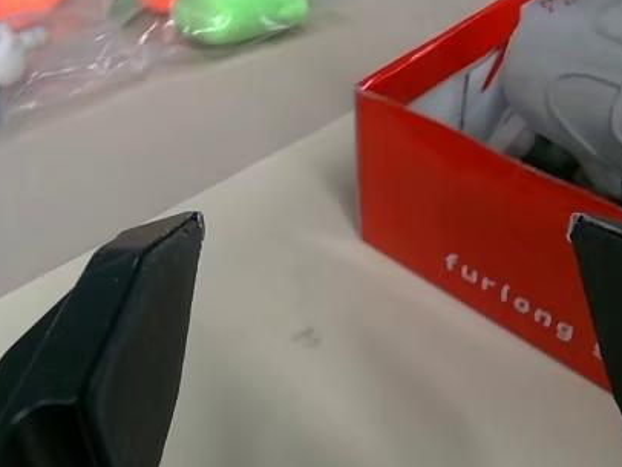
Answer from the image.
(1) Need depth of the surface at (350, 320) from the camera. Give it in millimetres.
Solution: 232
(2) Need depth of the surface at (559, 348) from the camera. Give it in millimetres.
Solution: 203
(3) Need depth of the surface at (302, 216) from the camera. Give it in millimetres.
Solution: 277
(4) Need depth of the surface at (354, 11) from the camera. Give it in millimetres.
Solution: 430
(5) Need depth of the surface at (411, 144) from the camera. Give it in millimetres.
Solution: 196
(6) Need depth of the surface at (455, 427) from the camera. Give it in millimetres.
Solution: 196
(7) Estimate how far from the lens the surface at (431, 215) is. Give it in millimetres.
Solution: 210
(8) Now find how far the surface at (411, 144) is from the surface at (559, 348). Give it in millimetres.
Solution: 86
